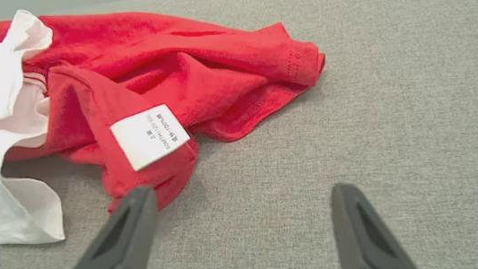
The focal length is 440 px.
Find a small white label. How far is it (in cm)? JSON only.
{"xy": [149, 132], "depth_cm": 22.3}
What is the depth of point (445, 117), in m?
0.26
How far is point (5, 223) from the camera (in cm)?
25.7
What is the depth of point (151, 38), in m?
0.30
